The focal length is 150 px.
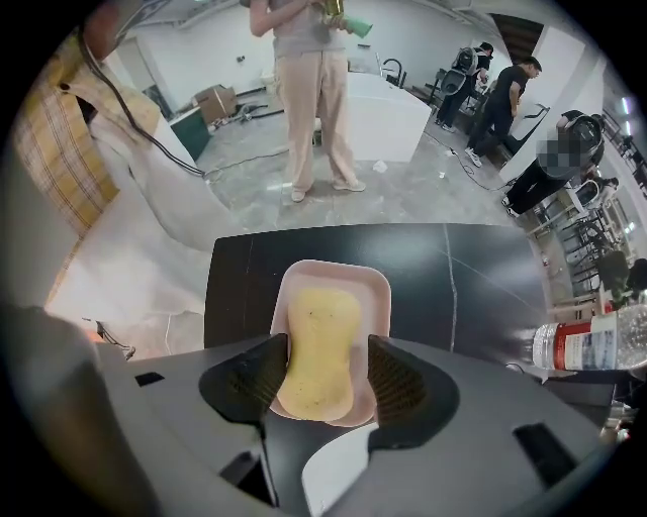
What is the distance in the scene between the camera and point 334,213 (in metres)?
1.085

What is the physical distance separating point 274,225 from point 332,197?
1.602 feet

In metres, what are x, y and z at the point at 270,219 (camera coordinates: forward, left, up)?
(1.075, 0.412, 0.308)

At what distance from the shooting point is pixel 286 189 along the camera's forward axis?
1177mm

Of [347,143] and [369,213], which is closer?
[347,143]

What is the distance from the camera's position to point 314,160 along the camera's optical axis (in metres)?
1.311

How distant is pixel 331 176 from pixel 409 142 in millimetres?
869

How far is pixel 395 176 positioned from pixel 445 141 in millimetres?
1577

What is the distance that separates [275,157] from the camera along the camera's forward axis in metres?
1.353

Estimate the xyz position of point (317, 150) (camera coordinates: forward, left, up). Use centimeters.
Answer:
(136.7, 8.5, 112.7)

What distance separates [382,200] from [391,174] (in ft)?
1.258

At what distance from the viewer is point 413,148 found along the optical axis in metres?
1.207

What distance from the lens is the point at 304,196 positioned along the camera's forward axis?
3.755 feet

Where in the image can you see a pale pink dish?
(329, 270)

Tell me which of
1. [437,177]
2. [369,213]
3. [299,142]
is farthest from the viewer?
[437,177]

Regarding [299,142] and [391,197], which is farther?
[391,197]

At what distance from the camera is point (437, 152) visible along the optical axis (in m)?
1.460

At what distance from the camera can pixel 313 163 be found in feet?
4.247
